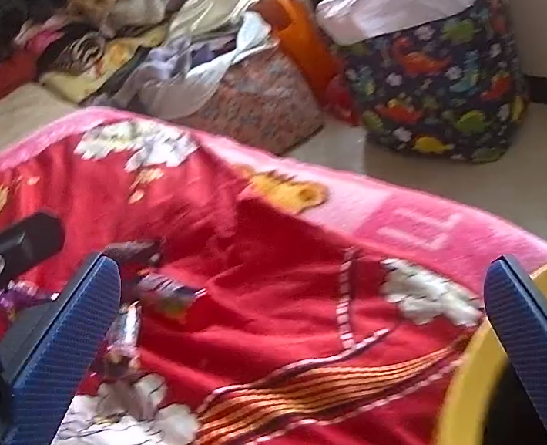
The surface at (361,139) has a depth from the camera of 1541 mm.
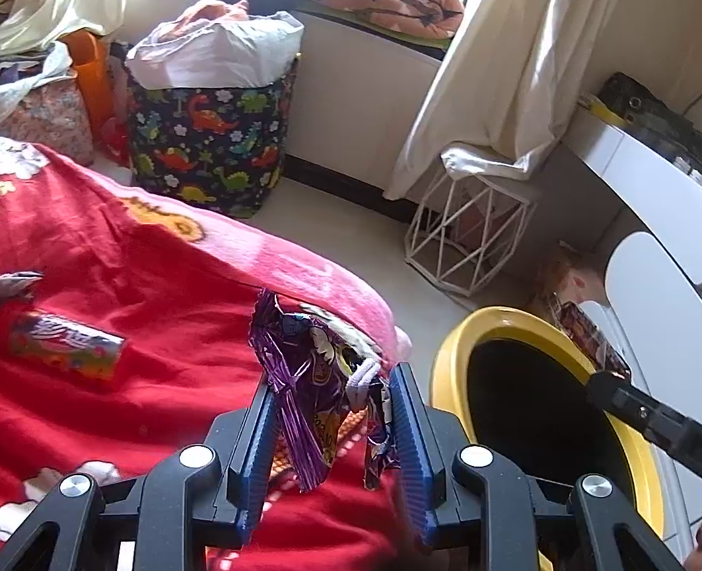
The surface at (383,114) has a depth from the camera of 1364 mm.
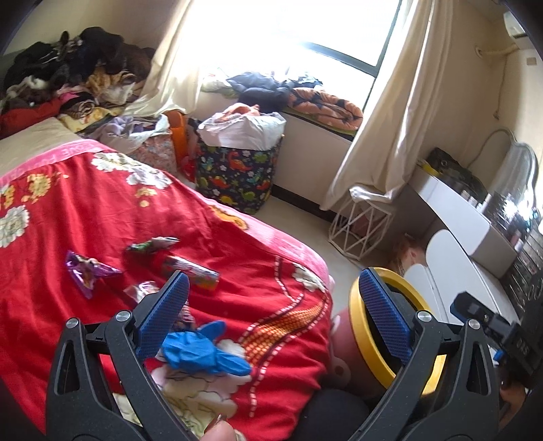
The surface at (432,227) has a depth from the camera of 1250 mm.
